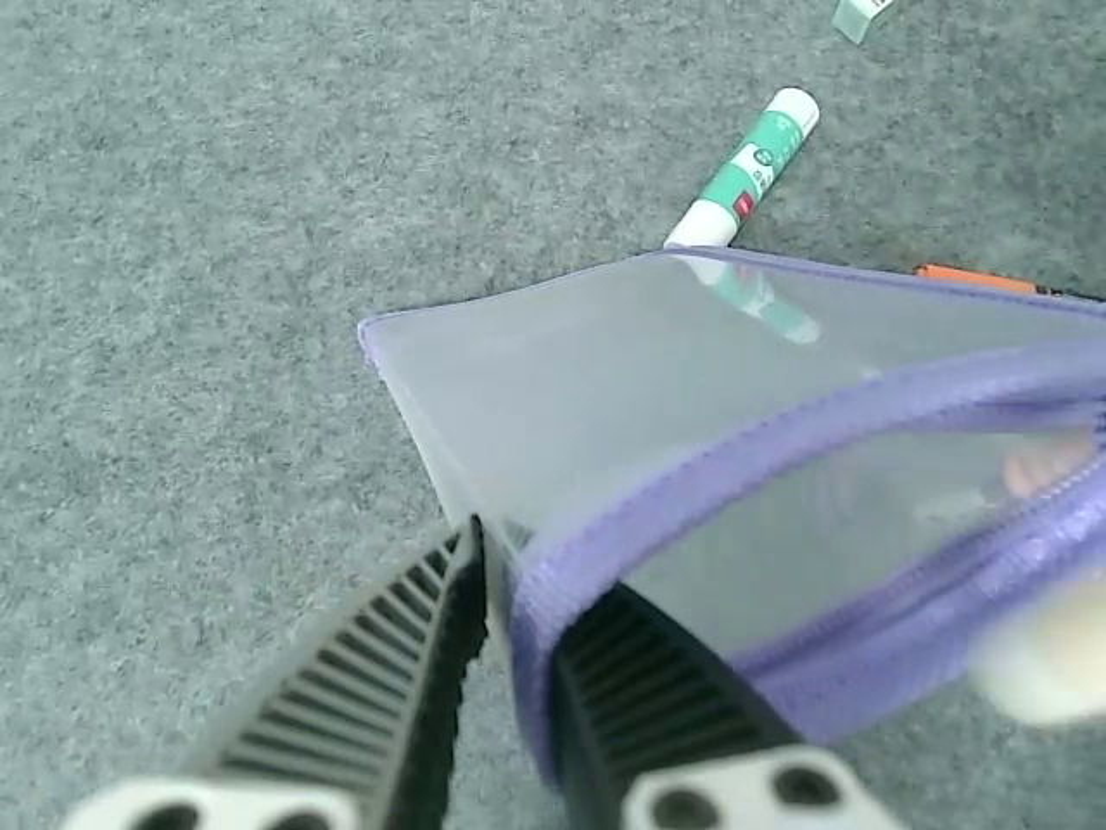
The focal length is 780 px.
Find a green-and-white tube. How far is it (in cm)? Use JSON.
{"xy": [747, 168], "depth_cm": 29.5}
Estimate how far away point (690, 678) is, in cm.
9.4
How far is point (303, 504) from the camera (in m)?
0.285
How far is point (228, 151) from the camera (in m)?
0.324
